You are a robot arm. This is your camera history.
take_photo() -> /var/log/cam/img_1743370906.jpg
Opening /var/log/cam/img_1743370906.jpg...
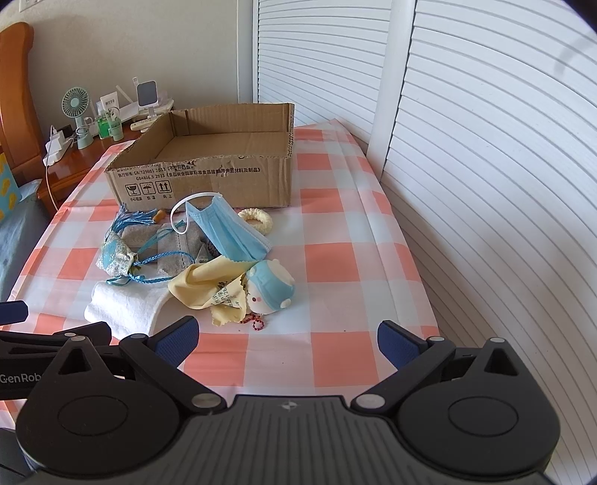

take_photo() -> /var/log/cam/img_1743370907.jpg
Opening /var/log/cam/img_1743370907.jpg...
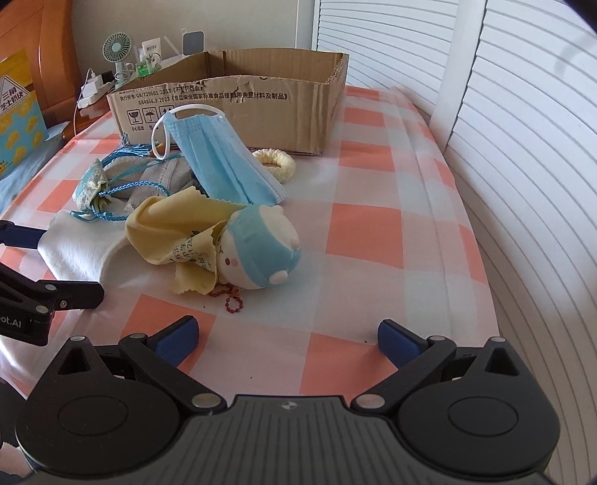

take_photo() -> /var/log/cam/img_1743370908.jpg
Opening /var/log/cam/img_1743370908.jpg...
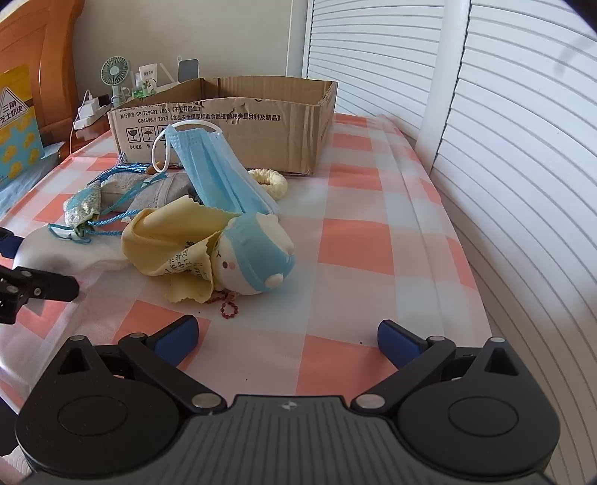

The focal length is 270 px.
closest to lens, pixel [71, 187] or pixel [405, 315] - Pixel [405, 315]
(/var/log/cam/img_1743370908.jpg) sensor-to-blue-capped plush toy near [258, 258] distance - 15 cm
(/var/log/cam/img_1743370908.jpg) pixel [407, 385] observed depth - 6 cm
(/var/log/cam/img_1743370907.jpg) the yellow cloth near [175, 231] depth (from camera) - 16 cm
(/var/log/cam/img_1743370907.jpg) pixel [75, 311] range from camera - 15 cm
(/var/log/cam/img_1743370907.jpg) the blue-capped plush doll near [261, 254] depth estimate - 14 cm
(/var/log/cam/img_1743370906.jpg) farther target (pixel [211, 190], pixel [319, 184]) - Pixel [319, 184]
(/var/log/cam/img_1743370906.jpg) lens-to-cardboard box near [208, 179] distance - 32 cm
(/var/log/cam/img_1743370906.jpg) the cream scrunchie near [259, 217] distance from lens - 34 cm
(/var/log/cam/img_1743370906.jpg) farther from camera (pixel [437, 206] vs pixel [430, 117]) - Pixel [437, 206]
